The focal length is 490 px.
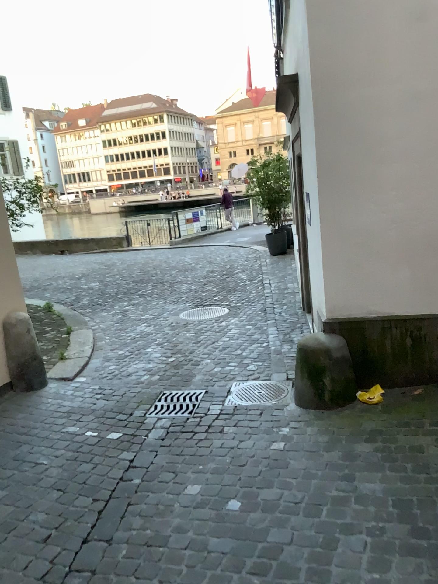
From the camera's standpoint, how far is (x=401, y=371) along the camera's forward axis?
11.7 ft

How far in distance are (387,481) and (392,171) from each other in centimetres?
198

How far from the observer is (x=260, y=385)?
13.7ft

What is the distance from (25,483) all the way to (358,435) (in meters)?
1.98

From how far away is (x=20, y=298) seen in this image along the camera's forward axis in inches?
174

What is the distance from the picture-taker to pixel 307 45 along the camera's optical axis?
3.25 m

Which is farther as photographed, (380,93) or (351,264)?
(351,264)

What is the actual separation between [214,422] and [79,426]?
0.99 m

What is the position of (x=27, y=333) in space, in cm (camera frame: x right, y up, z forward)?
(-171, -43, 436)

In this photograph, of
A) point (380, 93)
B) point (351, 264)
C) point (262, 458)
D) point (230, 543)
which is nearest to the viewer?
point (230, 543)

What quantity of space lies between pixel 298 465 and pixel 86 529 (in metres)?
1.16

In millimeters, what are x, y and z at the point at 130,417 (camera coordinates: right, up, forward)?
(-672, -1007, 3709)

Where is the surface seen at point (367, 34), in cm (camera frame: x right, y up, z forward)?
(96, 162, 313)

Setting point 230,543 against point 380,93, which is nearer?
point 230,543

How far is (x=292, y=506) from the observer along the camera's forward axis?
2334mm

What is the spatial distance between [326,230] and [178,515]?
2096 millimetres

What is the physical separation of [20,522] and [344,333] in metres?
2.41

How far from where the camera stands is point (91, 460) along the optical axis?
306cm

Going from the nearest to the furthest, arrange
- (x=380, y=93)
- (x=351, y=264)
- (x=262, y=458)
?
(x=262, y=458) < (x=380, y=93) < (x=351, y=264)

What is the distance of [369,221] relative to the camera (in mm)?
3402

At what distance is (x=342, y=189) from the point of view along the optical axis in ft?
11.1

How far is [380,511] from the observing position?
2.20 meters
